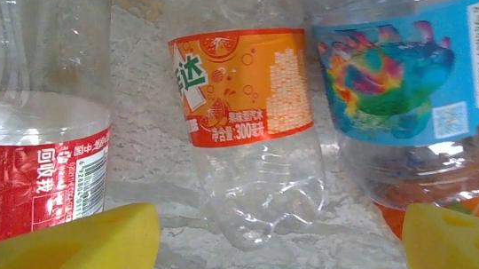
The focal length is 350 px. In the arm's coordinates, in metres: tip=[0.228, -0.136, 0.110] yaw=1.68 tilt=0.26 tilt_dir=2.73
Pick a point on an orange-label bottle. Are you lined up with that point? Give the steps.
Orange-label bottle: pixel (245, 91)
Going straight down, the gripper lands at: (266, 162)
Error right in the picture ≈ -0.007 m
Error up in the picture ≈ 0.027 m
Picture right, in the arm's axes = (cos(yaw), sin(yaw)) = (cos(1.68), sin(1.68)) = (-0.109, 0.994)
Picture up, in the arm's axes = (-sin(yaw), cos(yaw)) = (-0.994, -0.109)
Move = error right · picture right + error up · picture up = -0.007 · (-0.109, 0.994) + 0.027 · (-0.994, -0.109) = (-0.026, -0.010) m
Target = tip + move = (0.228, -0.136) + (-0.026, -0.010) = (0.202, -0.146) m
Length of the move = √((-0.026)² + (-0.010)²) = 0.028 m
Lined up (within 0.02 m)? 0.028 ≥ 0.02, so no
